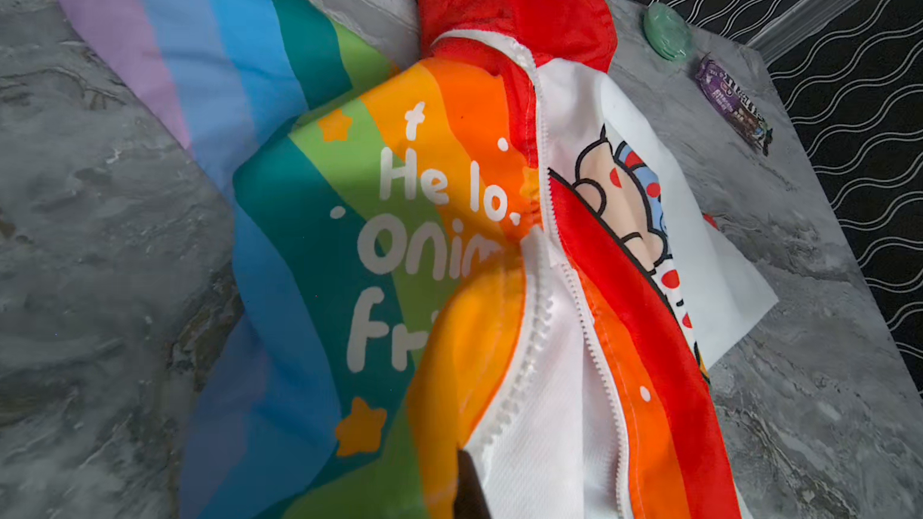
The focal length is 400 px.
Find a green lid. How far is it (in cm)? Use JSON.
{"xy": [665, 29], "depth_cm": 47.7}
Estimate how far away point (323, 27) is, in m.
0.254
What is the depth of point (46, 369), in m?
0.167
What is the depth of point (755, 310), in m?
0.336
